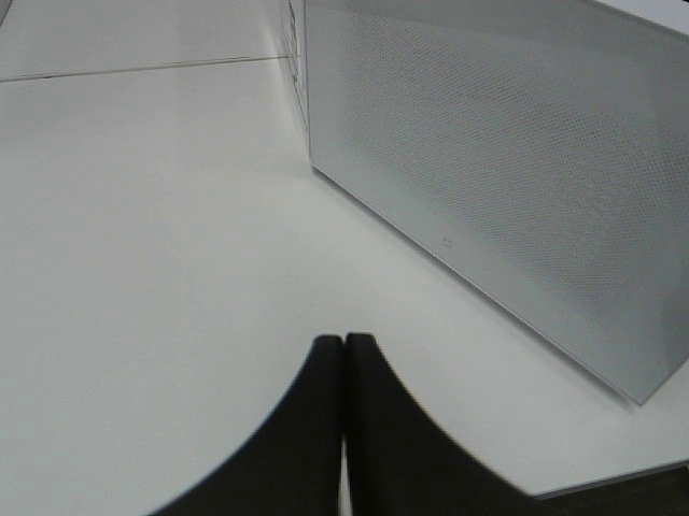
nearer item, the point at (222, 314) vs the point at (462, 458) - the point at (462, 458)
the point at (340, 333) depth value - 40.9 cm
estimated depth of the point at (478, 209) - 38.3 cm
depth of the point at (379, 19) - 36.5 cm
